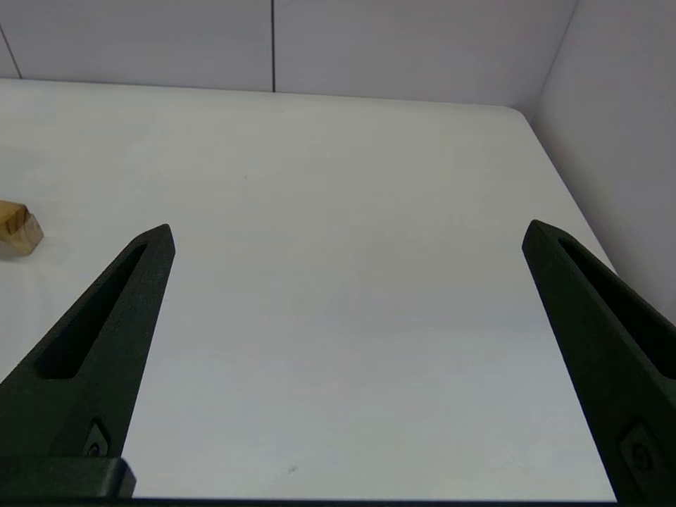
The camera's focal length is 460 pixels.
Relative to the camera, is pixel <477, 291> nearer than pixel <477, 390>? nope
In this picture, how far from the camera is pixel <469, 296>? 41.6 cm
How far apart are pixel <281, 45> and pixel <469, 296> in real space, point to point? 44.0 cm
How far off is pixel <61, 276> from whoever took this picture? 39.5 cm
